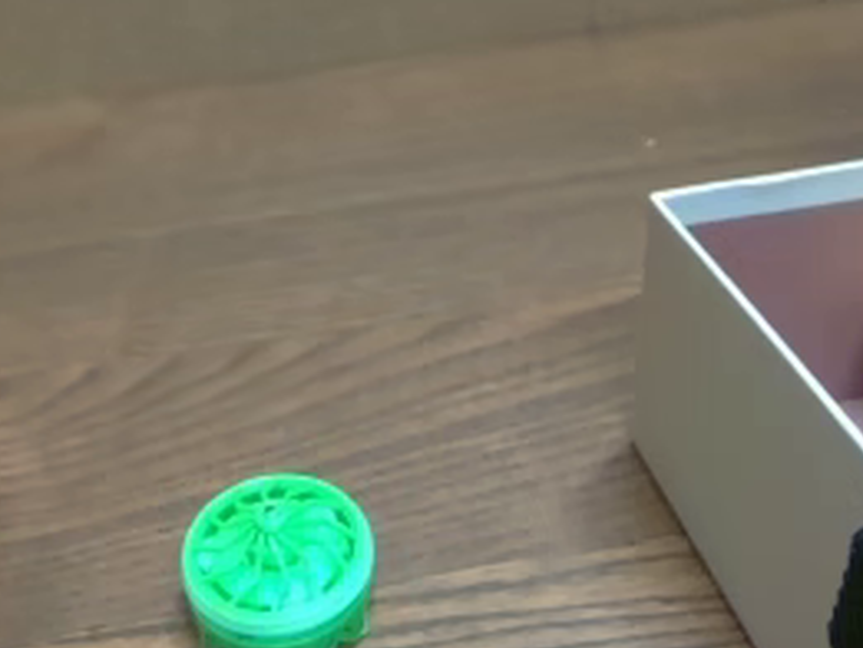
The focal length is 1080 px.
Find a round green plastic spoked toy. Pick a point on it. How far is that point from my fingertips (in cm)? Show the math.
Where the fingertips would meet: at (308, 558), depth ≈ 9.5 cm
Round green plastic spoked toy: at (276, 540), depth ≈ 28.7 cm
Forward = object depth - fingertip depth = 28.7 - 9.5 = 19.2 cm
Right of the fingertips ≈ -1.1 cm
Down from the fingertips ≈ 6.3 cm
Distance = sqrt(forward^2 + right^2 + down^2) = sqrt(19.2^2 + (-1.1)^2 + 6.3^2) = 20.2 cm
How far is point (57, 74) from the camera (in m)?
0.602
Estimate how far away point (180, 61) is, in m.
0.607
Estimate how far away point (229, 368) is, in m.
0.391
